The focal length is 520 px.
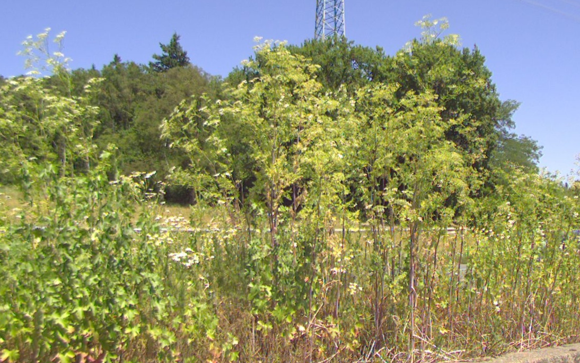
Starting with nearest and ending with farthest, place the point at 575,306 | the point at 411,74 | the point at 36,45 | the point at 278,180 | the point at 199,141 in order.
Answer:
the point at 278,180 < the point at 36,45 < the point at 411,74 < the point at 199,141 < the point at 575,306

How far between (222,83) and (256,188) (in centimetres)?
55

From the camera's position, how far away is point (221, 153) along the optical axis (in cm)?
327

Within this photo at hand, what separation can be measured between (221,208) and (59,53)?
1234 mm

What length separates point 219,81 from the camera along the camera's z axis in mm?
2636

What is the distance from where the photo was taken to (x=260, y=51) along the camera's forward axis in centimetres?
243

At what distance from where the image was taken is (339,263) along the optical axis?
3.08m

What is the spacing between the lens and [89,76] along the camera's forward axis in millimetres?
2481

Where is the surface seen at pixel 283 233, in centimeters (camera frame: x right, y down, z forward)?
(-3, 23, 246)

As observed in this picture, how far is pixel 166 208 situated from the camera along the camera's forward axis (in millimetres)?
3248

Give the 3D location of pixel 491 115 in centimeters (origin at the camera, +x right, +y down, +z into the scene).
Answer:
(2393, -747, 6127)

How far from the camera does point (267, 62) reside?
245cm

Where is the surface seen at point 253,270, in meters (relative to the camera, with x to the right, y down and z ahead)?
(-0.18, 0.42, 2.54)

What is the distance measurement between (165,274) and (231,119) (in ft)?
2.67

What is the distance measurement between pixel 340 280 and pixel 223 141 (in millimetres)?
1092

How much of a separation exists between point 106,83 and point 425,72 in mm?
1563

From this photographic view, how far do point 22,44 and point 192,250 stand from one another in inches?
50.7

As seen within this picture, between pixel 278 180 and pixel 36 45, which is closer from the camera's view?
pixel 278 180

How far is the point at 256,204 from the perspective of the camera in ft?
8.15

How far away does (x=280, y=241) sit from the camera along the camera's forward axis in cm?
256

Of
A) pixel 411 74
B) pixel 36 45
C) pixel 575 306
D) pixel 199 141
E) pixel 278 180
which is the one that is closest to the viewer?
pixel 278 180

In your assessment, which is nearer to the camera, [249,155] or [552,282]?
[249,155]

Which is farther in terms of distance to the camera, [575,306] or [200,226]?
[575,306]
